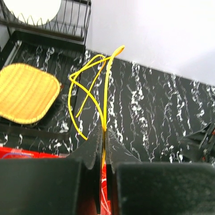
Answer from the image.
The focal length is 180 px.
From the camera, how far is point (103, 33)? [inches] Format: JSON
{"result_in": 28.9}
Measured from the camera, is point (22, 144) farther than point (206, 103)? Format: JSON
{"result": false}
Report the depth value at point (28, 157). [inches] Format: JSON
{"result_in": 16.6}
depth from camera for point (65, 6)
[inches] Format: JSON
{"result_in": 24.2}
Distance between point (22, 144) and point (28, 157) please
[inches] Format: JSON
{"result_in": 3.9}
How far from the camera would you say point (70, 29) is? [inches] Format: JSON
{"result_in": 27.5}
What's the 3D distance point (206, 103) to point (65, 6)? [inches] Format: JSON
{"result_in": 30.1}
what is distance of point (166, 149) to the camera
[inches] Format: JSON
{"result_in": 25.5}
